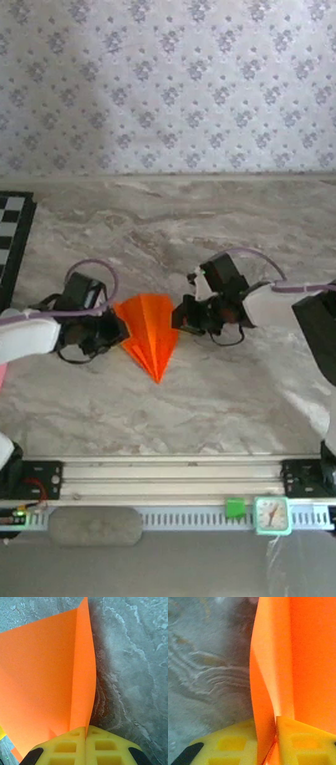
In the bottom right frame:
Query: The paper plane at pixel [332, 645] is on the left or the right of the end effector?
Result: Right
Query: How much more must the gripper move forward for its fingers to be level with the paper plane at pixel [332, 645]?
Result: 0.024m
